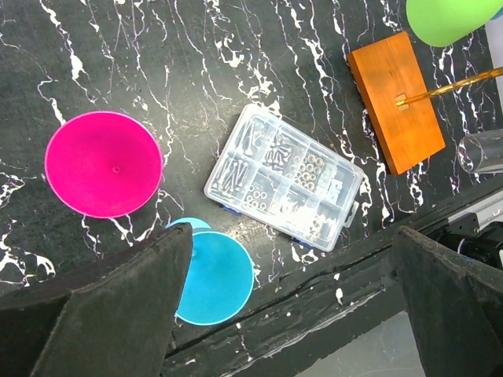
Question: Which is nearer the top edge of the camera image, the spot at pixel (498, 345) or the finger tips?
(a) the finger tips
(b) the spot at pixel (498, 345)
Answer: a

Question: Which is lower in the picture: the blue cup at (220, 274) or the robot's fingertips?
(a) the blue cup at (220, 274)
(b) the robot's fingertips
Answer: a

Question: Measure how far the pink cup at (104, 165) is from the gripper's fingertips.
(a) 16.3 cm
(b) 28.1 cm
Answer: b

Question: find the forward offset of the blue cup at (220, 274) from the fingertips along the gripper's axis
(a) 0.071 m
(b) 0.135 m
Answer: a

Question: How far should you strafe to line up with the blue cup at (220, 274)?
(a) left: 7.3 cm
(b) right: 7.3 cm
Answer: a

